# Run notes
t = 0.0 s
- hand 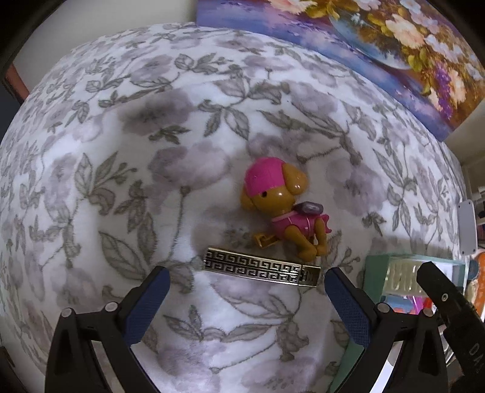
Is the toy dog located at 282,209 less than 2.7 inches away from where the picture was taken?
no

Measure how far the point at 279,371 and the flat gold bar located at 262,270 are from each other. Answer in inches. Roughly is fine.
4 inches

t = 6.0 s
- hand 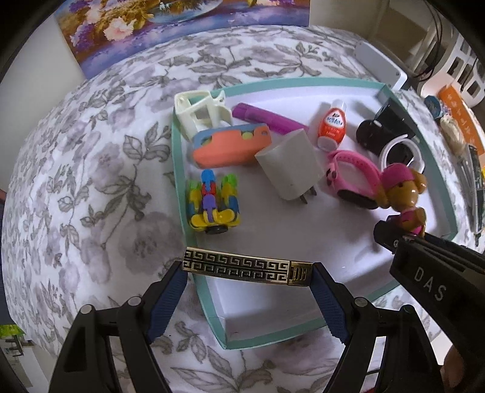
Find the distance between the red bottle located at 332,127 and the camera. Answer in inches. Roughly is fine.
6 inches

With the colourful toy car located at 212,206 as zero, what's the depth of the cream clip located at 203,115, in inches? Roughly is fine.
1 inch

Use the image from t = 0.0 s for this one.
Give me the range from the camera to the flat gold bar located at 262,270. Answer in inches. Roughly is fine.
5 inches

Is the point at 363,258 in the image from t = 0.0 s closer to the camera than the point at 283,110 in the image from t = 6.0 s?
yes

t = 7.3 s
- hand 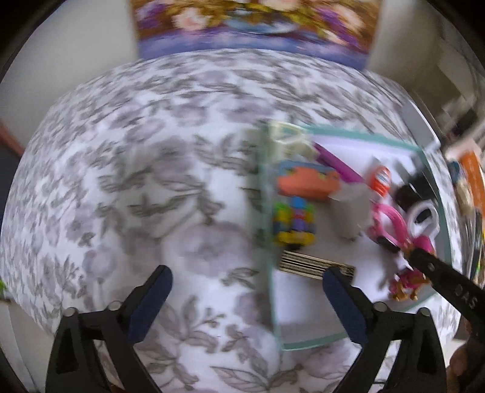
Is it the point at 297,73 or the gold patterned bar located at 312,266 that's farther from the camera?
the point at 297,73

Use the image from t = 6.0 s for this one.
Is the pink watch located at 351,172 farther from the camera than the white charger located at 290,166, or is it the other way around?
the pink watch

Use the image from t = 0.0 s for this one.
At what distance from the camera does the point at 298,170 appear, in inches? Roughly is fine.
5 inches

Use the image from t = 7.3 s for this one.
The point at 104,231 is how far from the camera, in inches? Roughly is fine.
7 inches

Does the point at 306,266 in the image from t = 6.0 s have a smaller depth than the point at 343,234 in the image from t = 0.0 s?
yes

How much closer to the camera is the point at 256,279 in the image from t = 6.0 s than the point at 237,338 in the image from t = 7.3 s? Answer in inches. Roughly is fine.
2 inches

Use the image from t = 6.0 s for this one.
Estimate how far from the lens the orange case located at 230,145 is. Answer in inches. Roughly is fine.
6 inches

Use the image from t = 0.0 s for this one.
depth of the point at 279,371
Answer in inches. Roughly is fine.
5 inches

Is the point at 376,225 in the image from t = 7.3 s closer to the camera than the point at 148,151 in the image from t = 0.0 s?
no

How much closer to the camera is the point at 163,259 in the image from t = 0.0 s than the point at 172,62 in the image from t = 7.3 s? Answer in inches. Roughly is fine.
7 inches

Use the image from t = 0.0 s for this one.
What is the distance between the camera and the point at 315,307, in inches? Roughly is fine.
5 inches

